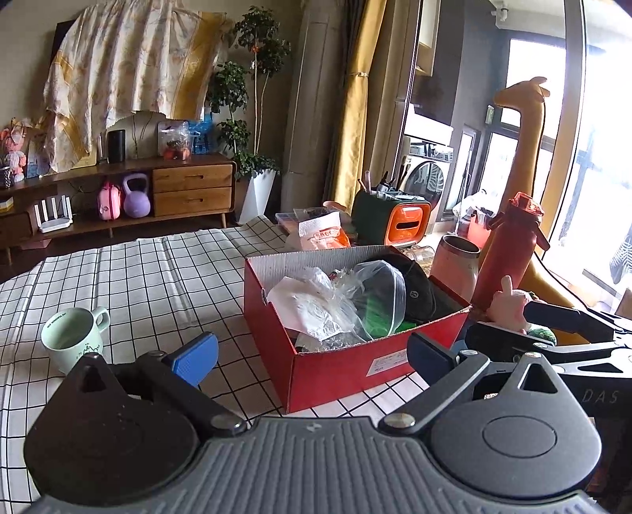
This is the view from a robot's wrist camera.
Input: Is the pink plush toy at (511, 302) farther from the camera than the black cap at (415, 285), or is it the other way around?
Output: pink plush toy
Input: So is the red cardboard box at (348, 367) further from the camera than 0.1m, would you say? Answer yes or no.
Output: yes
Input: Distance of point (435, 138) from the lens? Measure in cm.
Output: 205.3
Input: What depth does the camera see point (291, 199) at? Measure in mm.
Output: 2052
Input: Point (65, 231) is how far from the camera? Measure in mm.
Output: 1305
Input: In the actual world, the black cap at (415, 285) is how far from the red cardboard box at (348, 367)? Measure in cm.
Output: 17.1
